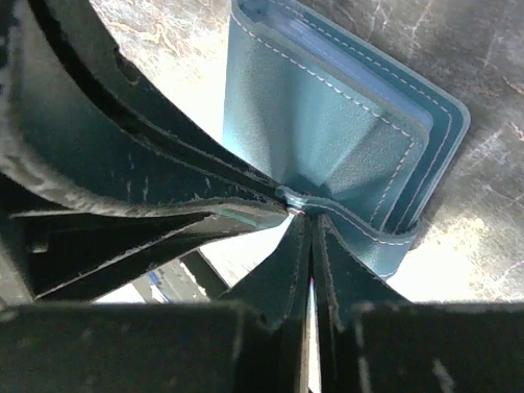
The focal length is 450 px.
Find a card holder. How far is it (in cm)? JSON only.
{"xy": [343, 124], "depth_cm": 12.9}
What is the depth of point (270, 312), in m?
0.072
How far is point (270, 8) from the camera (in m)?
0.136
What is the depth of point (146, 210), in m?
0.089
